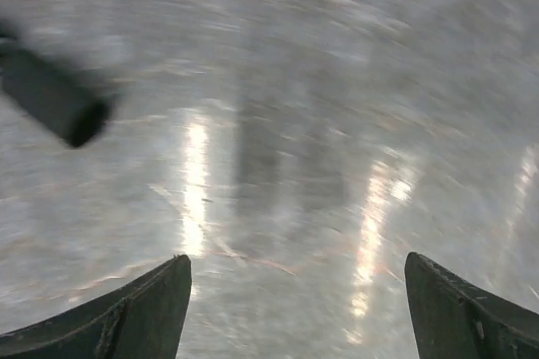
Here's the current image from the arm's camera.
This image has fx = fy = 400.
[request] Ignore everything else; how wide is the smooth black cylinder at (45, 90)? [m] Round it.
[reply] 0.03 meters.
